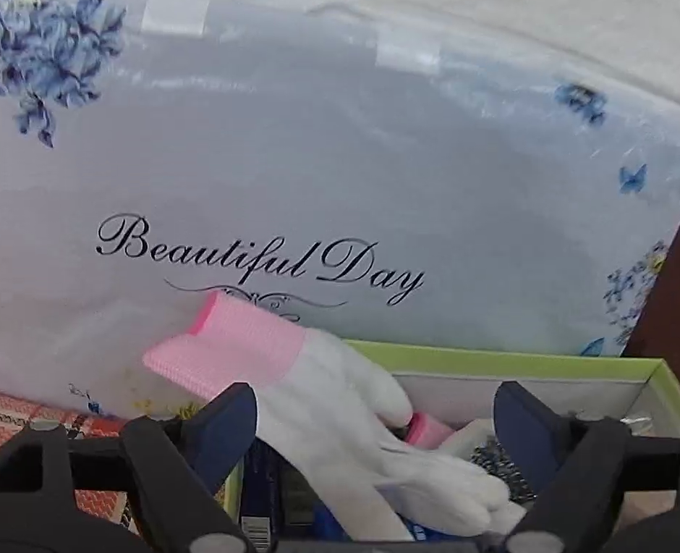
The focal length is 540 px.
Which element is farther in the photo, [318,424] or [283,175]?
[283,175]

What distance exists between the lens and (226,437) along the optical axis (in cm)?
12.0

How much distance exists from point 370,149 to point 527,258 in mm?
106

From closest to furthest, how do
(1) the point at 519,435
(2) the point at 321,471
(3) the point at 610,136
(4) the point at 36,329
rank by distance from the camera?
(1) the point at 519,435, (2) the point at 321,471, (3) the point at 610,136, (4) the point at 36,329

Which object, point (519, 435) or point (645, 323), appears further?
point (645, 323)

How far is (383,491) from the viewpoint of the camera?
0.667 ft

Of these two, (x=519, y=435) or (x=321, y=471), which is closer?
(x=519, y=435)

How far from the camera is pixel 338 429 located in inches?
8.77

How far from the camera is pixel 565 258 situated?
0.280 m

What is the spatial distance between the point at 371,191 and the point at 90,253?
15.0cm

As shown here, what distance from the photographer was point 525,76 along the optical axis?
0.765 feet

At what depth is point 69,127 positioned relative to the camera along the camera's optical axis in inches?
8.93

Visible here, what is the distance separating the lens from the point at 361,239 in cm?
26.7

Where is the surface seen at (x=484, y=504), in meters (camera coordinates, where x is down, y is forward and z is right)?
(0.096, 0.205, 0.059)

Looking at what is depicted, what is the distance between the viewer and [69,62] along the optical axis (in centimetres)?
21.2

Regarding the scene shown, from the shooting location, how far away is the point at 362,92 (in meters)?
0.230

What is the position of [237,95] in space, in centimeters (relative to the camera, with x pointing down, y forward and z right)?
(-8.0, 22.7, -4.6)

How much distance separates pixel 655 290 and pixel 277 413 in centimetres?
24.4

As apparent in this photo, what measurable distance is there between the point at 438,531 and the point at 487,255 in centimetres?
14.3

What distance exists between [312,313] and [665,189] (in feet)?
0.694

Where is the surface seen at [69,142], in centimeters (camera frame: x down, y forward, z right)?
(-6.3, 23.0, -13.2)

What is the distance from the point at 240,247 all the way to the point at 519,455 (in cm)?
18.2

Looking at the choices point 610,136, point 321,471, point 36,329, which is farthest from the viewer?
point 36,329
